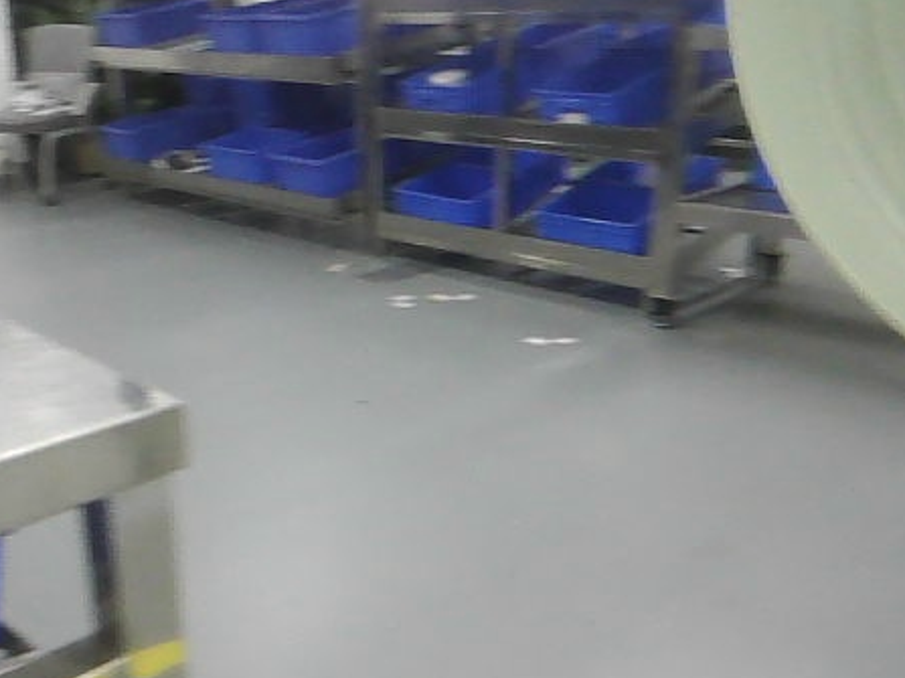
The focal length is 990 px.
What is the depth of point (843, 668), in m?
1.54
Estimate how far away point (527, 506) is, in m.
2.08
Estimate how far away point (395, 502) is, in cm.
206.9
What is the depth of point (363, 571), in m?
1.85
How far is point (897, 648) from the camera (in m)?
1.56
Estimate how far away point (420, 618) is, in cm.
171.6
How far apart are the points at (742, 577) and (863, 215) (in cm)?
163.8
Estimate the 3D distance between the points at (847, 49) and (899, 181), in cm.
3.5
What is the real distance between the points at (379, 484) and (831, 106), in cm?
195.8
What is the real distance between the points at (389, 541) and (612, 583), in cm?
44.8
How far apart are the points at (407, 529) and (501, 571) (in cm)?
25.7
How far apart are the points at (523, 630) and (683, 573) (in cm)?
35.2
